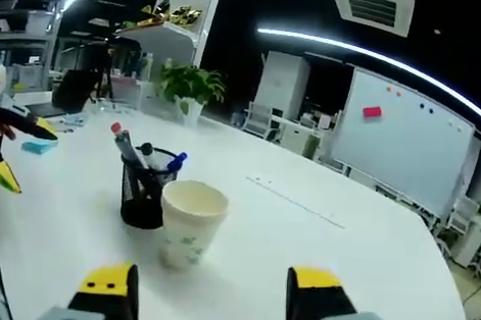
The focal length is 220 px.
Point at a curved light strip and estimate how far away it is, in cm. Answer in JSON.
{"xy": [318, 38], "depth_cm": 321.2}
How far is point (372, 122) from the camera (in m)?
0.973
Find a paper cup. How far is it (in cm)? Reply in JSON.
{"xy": [181, 252], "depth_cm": 22.5}
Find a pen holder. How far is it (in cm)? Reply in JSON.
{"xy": [142, 184], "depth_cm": 26.9}
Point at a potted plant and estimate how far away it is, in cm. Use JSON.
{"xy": [190, 88], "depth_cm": 96.4}
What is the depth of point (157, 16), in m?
1.004
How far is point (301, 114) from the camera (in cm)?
551.9
